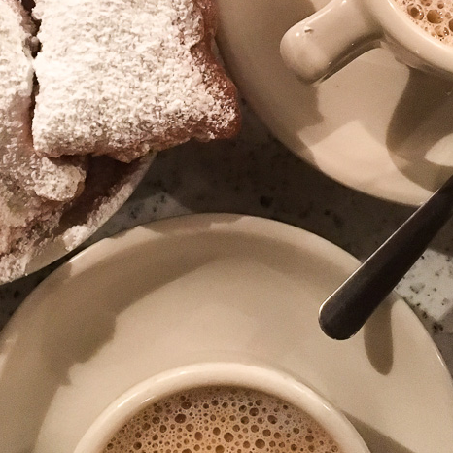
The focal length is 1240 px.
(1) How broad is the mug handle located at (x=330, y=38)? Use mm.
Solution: 16
